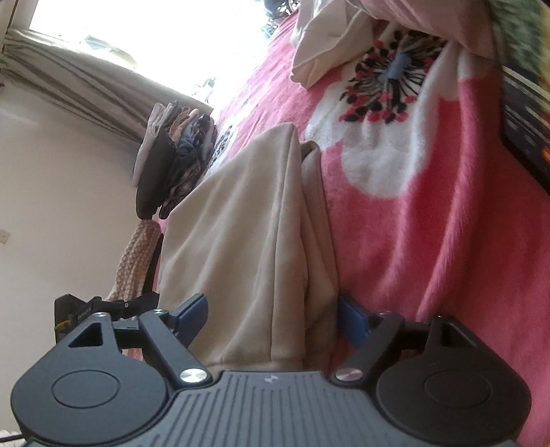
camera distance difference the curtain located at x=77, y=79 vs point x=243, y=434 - 1.35 metres.
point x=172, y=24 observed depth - 2.12 metres.
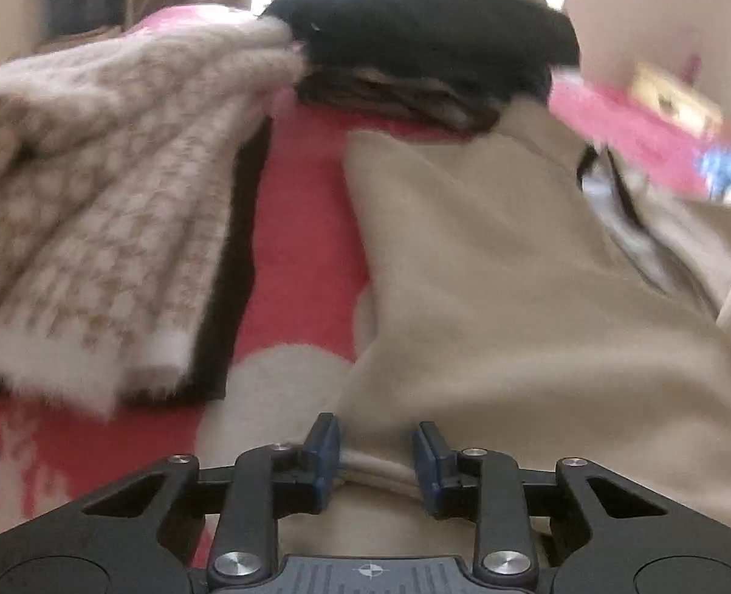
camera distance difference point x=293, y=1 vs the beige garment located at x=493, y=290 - 0.13 metres.
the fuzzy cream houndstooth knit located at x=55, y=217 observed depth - 0.13 metres.
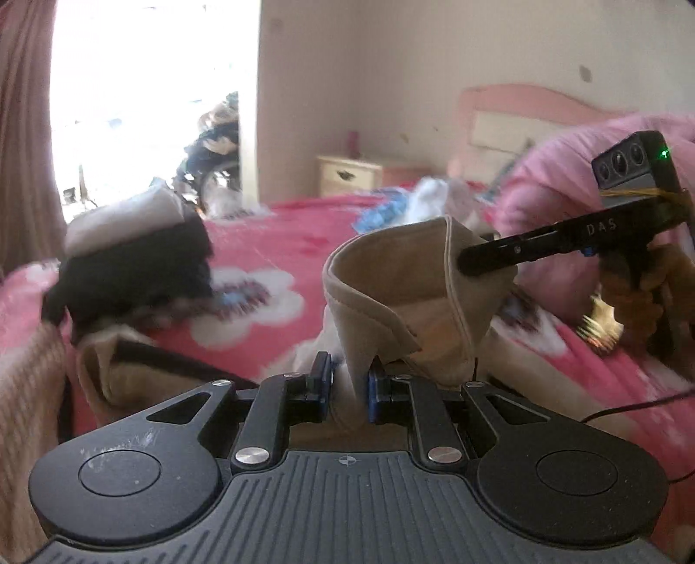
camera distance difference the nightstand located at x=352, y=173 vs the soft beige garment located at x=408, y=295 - 1.47 metres.
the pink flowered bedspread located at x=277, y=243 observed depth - 0.74 metres.
